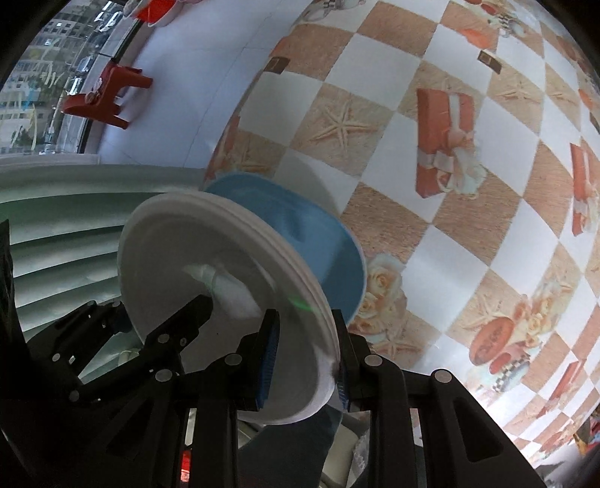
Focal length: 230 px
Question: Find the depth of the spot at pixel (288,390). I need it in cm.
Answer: 11.7 centimeters.

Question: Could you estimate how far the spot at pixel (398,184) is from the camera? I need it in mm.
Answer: 168 millimeters.

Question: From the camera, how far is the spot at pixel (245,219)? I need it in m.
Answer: 0.078 meters.

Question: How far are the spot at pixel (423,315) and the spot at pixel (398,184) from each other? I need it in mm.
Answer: 114 millimeters.

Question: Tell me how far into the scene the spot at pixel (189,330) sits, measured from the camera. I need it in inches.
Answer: 4.4 inches.

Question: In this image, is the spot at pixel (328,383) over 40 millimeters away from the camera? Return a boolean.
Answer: True

